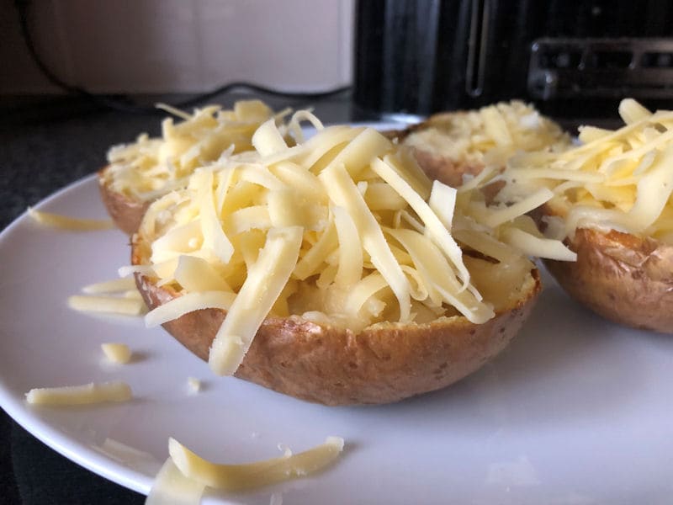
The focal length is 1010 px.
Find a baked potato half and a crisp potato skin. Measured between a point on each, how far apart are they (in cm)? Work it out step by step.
Baked potato half: pixel (334, 270), depth: about 26.1 cm
Crisp potato skin: pixel (351, 353), depth: about 25.0 cm
Gap across the image: about 2.1 cm
Depth gap = 26.1 - 25.0 = 1.1 cm
Total distance = sqrt(gap across the image^2 + depth gap^2) = sqrt(2.1^2 + 1.1^2) = 2.4 cm
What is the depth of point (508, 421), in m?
0.27
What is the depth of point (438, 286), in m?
0.25
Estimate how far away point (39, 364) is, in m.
0.28
